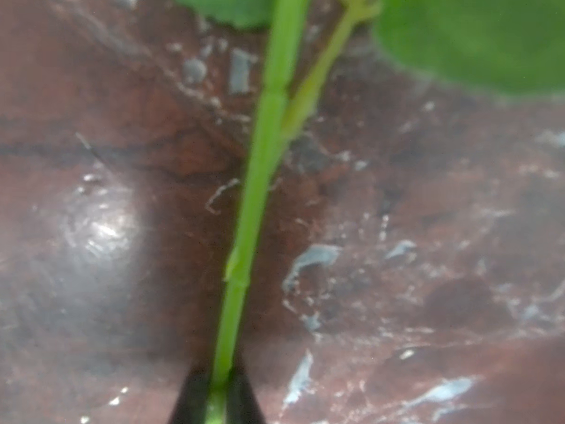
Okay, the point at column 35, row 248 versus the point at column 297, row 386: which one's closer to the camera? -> the point at column 35, row 248
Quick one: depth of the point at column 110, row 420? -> 9.7 cm
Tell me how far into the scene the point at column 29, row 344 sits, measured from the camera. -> 7.8 cm
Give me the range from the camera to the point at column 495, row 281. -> 9.1 cm
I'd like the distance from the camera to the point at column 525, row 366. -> 10.8 cm
